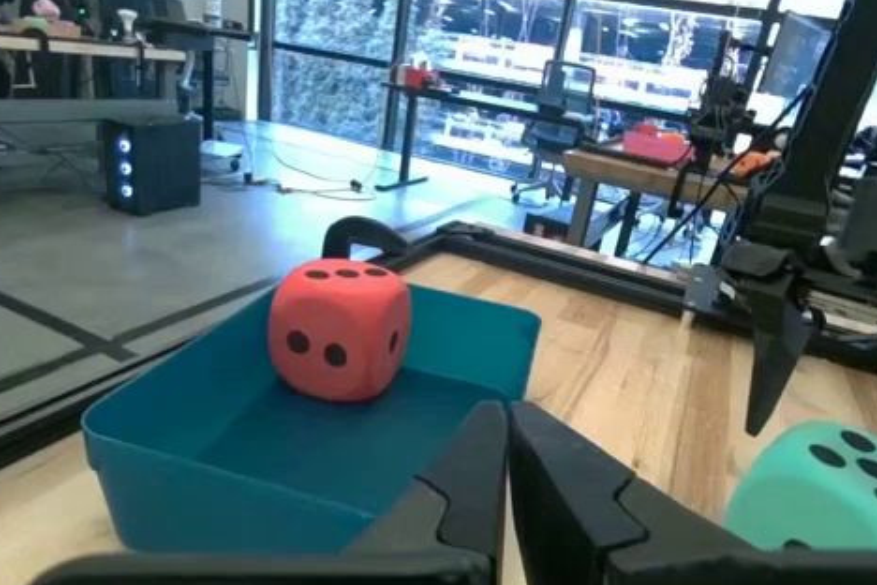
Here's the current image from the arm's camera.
Moving the red die near 341,302 toward the turquoise die near 836,492: is that a move to the left or to the right in this view?
Right
Which direction on screen, down or up, brings the turquoise die near 836,492 to the red die near 341,302?
Up
Does forward motion of 12 centimeters put the gripper's fingertips on the near side of the point level with the red die near 341,302?
Yes
